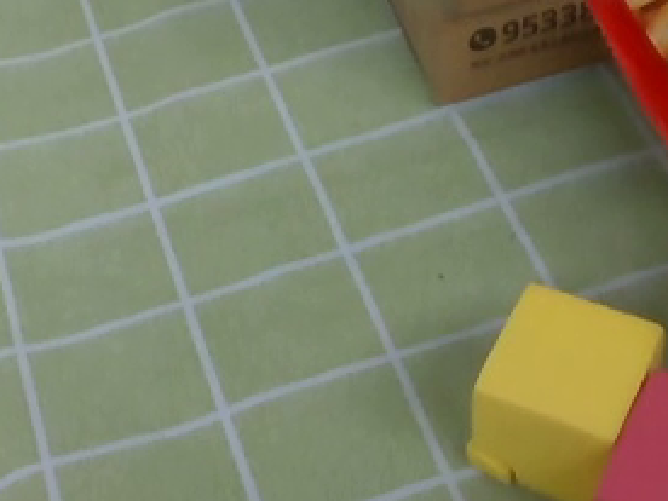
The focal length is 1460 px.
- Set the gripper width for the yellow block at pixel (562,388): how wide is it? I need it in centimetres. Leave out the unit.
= 3.5
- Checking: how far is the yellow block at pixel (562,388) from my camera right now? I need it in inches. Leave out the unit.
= 13.5
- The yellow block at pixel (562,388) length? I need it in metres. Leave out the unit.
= 0.049
